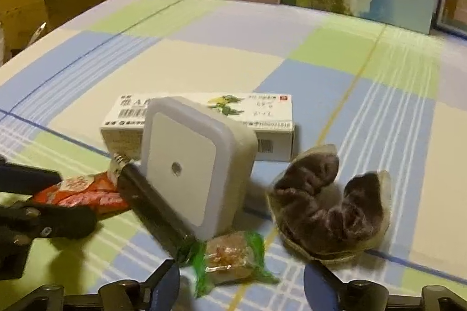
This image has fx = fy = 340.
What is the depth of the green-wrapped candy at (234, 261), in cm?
17.0
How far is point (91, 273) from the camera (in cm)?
17.0
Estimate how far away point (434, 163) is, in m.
0.21
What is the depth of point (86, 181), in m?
0.20
